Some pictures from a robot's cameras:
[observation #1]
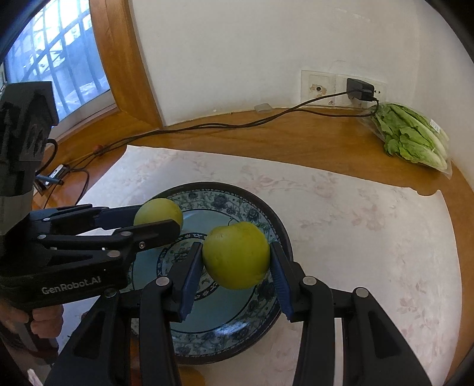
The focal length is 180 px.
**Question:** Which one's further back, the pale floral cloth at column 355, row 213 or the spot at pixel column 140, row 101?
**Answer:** the spot at pixel column 140, row 101

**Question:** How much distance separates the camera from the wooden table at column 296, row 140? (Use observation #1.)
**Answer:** 285 mm

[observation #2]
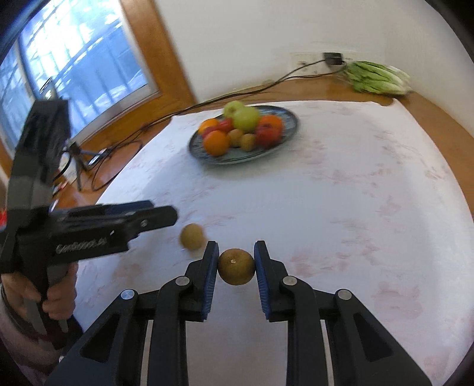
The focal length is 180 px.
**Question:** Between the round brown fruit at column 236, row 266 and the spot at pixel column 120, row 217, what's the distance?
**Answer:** 87 mm

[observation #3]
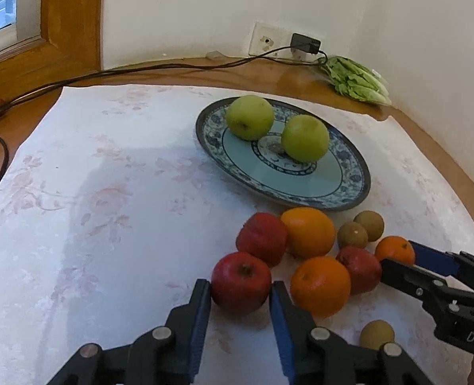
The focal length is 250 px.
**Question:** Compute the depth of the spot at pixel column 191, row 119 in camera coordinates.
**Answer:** 254 mm

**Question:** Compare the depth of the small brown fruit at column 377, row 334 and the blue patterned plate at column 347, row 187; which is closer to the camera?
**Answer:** the small brown fruit

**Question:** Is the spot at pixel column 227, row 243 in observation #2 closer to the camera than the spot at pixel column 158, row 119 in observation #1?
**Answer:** yep

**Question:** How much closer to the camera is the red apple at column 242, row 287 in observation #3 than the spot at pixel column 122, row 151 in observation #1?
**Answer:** 244 mm

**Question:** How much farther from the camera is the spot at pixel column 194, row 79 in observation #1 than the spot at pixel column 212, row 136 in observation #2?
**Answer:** 86 mm

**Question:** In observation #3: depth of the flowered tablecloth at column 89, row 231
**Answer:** 137 mm

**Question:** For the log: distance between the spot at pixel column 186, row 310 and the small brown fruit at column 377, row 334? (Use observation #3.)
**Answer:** 112 mm

